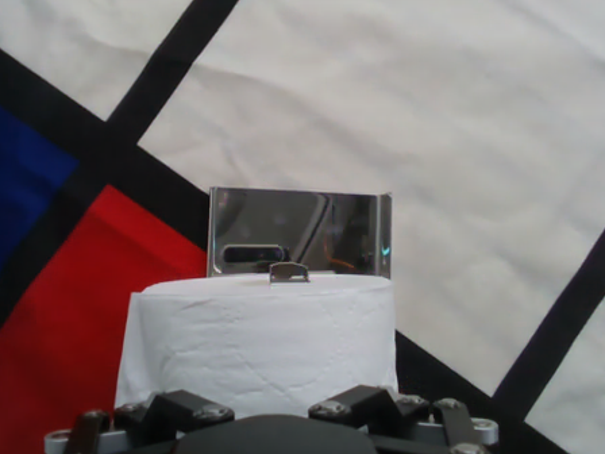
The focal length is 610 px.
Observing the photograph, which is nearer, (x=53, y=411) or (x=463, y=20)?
(x=53, y=411)

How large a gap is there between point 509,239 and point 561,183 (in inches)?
1.71

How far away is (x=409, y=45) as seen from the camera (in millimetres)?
350

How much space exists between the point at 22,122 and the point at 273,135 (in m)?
0.141

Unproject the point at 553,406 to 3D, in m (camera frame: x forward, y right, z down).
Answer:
(0.347, 0.139, 0.100)

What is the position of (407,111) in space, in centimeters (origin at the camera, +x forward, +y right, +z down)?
(34.9, 5.9, -6.6)

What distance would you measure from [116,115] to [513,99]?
225 millimetres

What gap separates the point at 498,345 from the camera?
0.347 m

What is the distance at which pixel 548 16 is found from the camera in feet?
1.164

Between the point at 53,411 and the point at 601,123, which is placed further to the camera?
the point at 601,123

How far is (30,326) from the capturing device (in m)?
0.332

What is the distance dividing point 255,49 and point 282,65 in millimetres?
18

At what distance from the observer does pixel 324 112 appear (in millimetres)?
347

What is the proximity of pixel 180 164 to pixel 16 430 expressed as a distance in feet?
0.558

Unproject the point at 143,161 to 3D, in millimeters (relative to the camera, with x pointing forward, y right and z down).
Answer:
(340, -89, -37)

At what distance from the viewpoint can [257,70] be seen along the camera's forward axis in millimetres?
345

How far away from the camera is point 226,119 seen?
1.127 ft

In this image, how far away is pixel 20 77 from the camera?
1.110 ft

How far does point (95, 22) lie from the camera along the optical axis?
34.2cm

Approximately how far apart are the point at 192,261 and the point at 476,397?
0.576 ft
